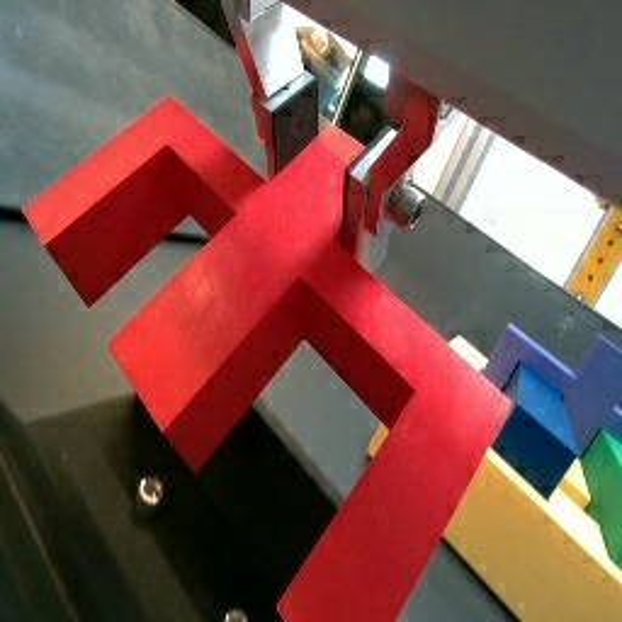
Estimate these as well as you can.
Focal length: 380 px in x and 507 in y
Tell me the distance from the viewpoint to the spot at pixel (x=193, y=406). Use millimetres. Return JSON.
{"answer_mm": 105}

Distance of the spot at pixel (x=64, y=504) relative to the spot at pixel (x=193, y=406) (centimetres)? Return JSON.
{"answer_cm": 6.8}

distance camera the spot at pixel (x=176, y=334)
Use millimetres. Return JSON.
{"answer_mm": 111}

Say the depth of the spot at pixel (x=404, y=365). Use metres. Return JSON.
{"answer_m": 0.104}

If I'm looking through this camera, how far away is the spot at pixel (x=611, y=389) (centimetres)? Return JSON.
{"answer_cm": 31.4}

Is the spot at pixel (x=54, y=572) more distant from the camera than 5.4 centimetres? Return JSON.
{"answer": true}

